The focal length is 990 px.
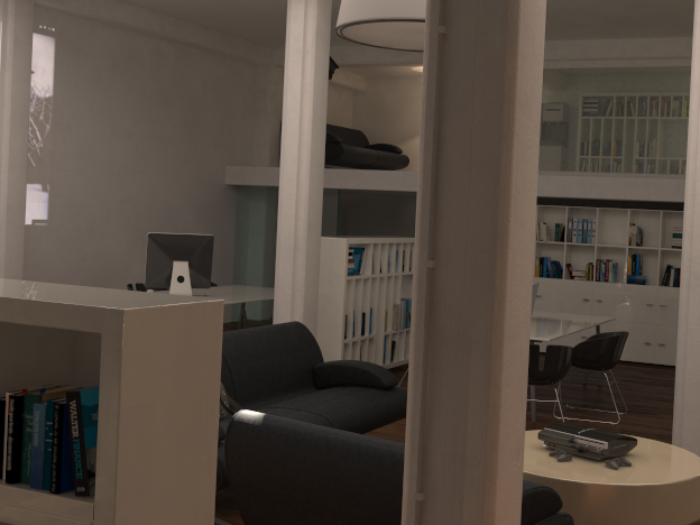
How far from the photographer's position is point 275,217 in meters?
18.9

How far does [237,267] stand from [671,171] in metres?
8.32

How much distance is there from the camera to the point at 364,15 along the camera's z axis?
7242mm

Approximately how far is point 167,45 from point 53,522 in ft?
48.3

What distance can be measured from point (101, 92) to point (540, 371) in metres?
9.16

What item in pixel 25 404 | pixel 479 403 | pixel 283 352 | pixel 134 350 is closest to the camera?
pixel 134 350

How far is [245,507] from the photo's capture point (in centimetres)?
559

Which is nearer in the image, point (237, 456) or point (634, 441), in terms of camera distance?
point (237, 456)

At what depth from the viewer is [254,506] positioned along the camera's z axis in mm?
5535

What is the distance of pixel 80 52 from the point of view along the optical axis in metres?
15.5

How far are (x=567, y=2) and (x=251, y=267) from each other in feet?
27.1

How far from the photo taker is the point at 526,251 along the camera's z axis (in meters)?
4.13

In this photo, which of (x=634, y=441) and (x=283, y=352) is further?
(x=283, y=352)

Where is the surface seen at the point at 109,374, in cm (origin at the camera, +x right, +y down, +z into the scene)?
(-77, 36, 331)

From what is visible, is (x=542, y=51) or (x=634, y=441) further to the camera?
(x=634, y=441)

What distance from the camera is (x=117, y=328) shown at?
10.8 feet

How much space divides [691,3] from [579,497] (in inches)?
358

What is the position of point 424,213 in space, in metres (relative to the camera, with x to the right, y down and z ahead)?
(0.31, -0.20, 4.06)

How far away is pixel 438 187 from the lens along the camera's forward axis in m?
4.03

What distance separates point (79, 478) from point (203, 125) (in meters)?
15.3

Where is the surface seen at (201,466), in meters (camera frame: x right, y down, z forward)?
(-0.53, 0.74, 3.70)

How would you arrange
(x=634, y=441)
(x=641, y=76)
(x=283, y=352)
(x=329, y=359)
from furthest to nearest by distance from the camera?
(x=641, y=76) > (x=329, y=359) > (x=283, y=352) > (x=634, y=441)

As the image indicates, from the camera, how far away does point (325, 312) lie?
12614 millimetres
